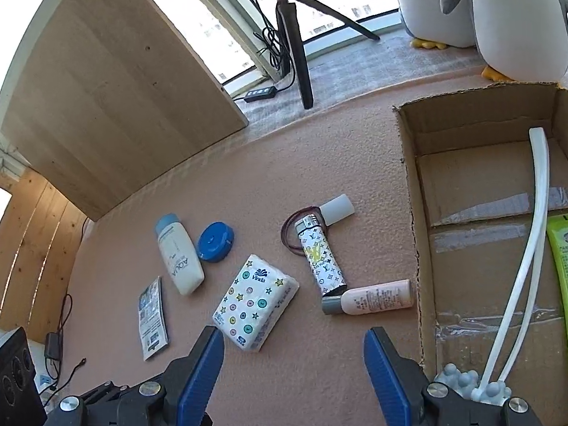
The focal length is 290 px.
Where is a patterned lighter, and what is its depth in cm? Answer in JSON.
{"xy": [326, 271], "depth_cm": 24.2}
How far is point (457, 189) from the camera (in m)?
0.213
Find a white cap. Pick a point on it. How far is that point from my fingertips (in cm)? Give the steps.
Where the fingertips would meet: at (295, 337), depth ≈ 12.9 cm
White cap: at (336, 209), depth ≈ 26.1 cm
Ahead = object depth − fingertip depth = 26.1 − 12.9 = 13.2 cm
Right of the fingertips ≈ 3.9 cm
Down from the fingertips ≈ -8.0 cm
Straight-line distance = √(ahead² + right² + down²) = √(13.2² + 3.9² + (-8.0)²) = 15.9 cm
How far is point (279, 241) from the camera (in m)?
0.295
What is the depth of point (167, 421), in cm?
6.4
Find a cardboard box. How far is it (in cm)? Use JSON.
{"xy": [467, 151], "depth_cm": 21.8}
